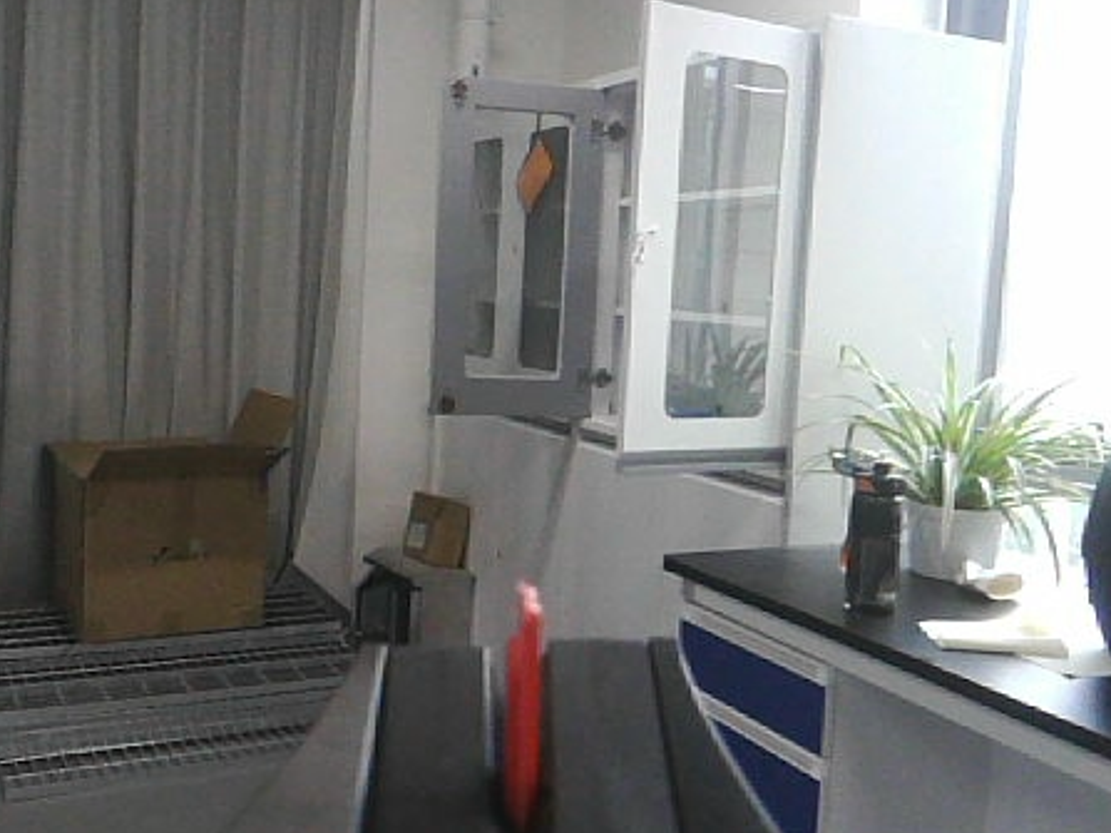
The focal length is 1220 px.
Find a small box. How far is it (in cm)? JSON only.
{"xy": [160, 518], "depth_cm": 317.4}
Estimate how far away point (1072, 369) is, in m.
2.596
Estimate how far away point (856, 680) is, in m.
1.779
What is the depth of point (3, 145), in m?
3.417
